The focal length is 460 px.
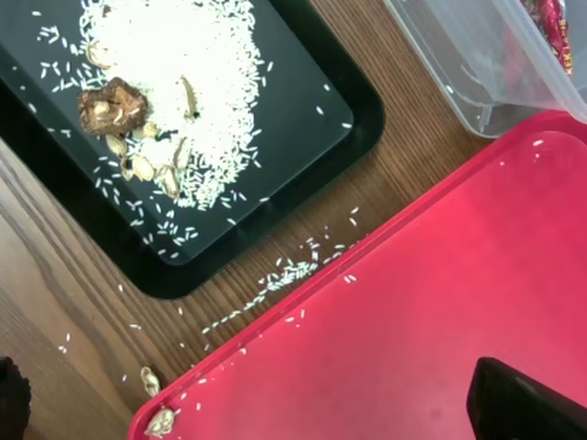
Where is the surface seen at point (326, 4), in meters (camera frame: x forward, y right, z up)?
(0.296, 0.021, 0.137)

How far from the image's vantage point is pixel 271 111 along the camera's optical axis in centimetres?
30.5

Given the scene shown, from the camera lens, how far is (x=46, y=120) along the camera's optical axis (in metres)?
0.294

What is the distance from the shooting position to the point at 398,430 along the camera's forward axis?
363 millimetres

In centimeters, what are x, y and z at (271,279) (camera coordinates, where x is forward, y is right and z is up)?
(33.2, -1.7, -4.3)

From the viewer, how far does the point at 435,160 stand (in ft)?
1.063

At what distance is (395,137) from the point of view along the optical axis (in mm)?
318

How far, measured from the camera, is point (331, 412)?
356 mm

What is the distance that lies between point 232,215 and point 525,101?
192mm

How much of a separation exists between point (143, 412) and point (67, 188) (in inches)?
6.92

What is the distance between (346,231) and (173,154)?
13.0cm

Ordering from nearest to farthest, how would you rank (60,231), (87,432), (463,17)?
(463,17), (60,231), (87,432)

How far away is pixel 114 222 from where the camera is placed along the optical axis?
309 millimetres

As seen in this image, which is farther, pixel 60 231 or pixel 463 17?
pixel 60 231

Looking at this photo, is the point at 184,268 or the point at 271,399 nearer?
the point at 184,268

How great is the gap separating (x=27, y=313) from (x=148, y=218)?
12.0 centimetres

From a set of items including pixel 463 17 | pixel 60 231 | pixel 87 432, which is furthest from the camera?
pixel 87 432

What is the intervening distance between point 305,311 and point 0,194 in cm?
23.1

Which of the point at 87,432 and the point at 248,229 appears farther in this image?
the point at 87,432

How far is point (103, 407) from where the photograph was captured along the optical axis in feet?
1.135

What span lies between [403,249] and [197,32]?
20.1 centimetres

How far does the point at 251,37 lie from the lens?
29.4 centimetres

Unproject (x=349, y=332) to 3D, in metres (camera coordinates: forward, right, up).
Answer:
(0.343, 0.040, -0.082)
